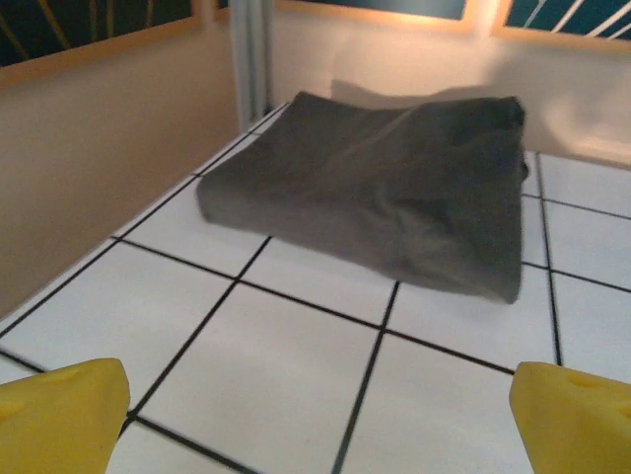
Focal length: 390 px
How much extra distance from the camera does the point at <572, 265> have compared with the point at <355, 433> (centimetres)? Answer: Roughly 9.9 centimetres.
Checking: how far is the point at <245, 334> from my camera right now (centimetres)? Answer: Depth: 22.7 centimetres.
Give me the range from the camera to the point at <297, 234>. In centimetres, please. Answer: The depth is 27.5 centimetres.
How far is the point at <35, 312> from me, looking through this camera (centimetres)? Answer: That's 23.2 centimetres.
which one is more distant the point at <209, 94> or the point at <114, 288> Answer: My answer is the point at <209, 94>.
